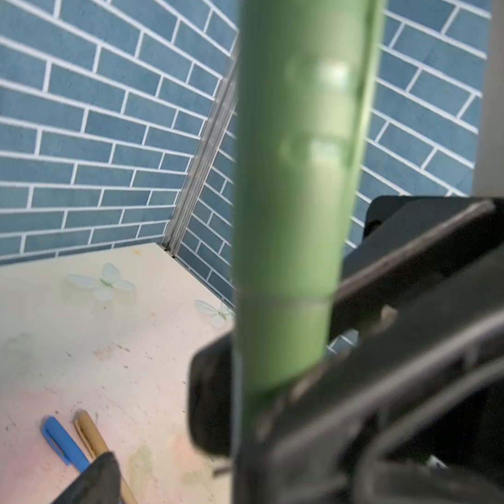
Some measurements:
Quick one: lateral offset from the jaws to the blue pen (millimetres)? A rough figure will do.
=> left by 200mm
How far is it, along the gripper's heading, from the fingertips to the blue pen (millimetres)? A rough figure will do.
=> approx. 159mm
